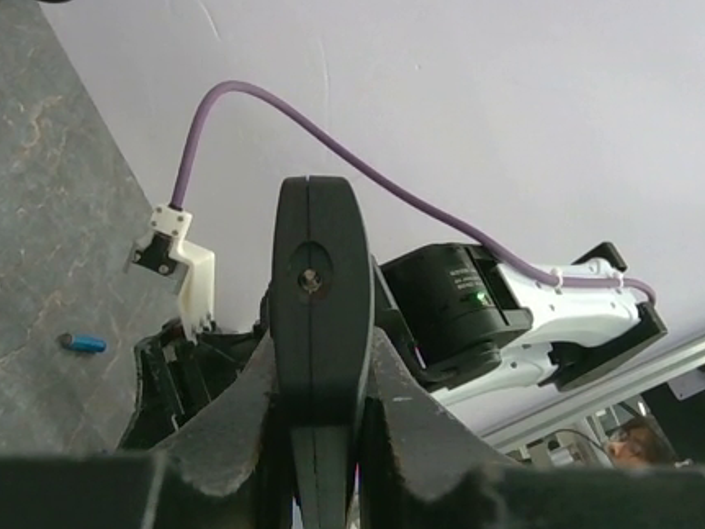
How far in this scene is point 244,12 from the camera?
767 millimetres

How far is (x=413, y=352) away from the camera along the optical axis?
1.216 ft

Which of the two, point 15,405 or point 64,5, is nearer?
point 15,405

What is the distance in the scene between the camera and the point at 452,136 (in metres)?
0.81

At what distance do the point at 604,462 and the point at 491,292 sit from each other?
812 millimetres

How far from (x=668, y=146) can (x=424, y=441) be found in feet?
2.76

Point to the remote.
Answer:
(321,275)

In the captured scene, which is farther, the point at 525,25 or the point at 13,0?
the point at 525,25

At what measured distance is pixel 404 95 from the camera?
2.603 ft

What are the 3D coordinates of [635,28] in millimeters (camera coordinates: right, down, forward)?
(343, -286, 779)

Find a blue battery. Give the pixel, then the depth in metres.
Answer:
(84, 343), 0.477 metres

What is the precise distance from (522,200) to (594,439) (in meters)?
0.50

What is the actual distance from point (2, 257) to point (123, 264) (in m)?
0.18

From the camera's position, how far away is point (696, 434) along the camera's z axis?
0.97 meters

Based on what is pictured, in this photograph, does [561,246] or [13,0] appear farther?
[561,246]

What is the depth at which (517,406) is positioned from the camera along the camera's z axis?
886mm

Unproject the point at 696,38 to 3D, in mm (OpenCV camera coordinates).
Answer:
(418, -275, 781)

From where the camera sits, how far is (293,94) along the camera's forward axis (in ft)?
2.58

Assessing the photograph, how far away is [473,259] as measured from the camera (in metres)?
0.41
